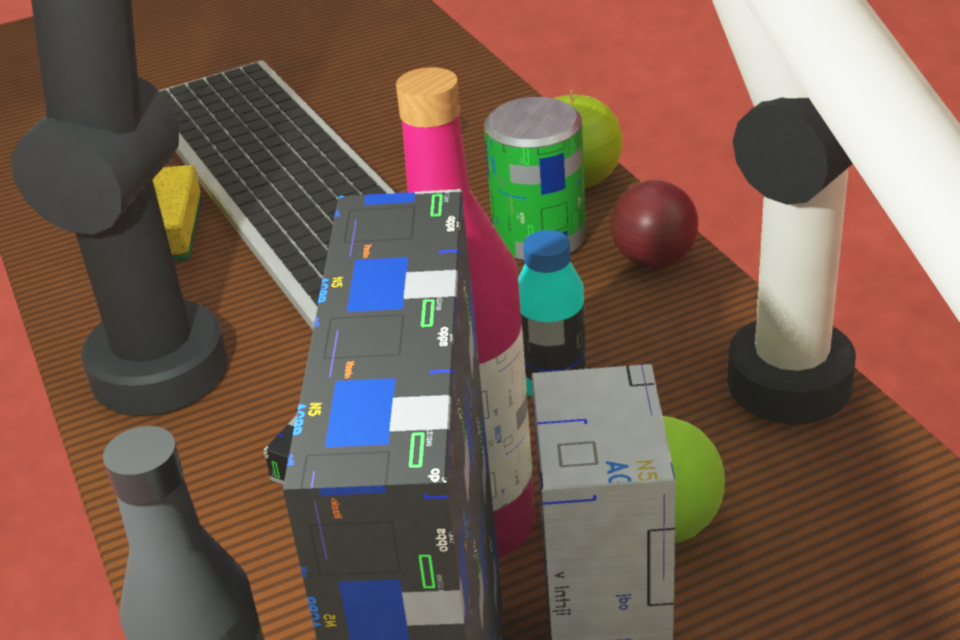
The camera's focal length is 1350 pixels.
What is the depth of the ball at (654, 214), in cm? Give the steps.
Physical size ≈ 6.5 cm
Opposite edges: (654, 180), (654, 267)
Size in the image = 267 - 180 = 87 px
Distance from the camera = focal length · physical size / size in the image = 1350 · 6.5 / 87 = 100.9 cm
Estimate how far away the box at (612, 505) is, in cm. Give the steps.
Physical size ≈ 6.1 cm
Opposite edges: (541, 510), (674, 501)
Size in the image = √((674 - 541)² + (510 - 501)²) = 133 px
Distance from the camera = focal length · physical size / size in the image = 1350 · 6.1 / 133 = 61.9 cm
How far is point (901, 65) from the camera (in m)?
0.620
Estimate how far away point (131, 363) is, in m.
0.938
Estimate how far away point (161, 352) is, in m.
0.938
